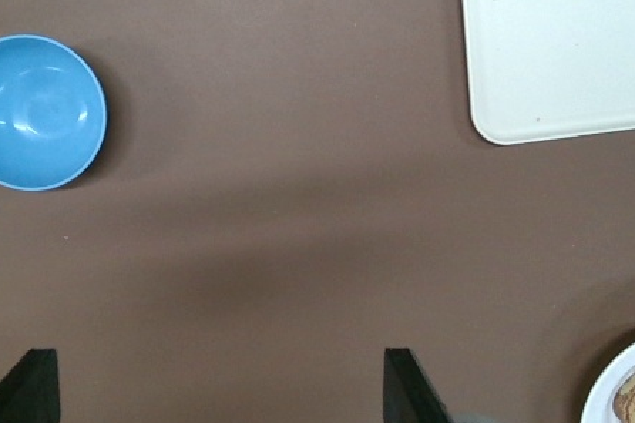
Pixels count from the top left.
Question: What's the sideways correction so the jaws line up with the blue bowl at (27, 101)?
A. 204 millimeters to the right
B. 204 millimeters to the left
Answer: B

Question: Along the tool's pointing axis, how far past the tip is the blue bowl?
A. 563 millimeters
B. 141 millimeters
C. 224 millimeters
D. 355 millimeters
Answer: D

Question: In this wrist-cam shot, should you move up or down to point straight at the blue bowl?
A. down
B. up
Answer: B

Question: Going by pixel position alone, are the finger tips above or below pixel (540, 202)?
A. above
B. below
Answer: B

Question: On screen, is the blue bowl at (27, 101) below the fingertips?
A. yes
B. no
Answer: B

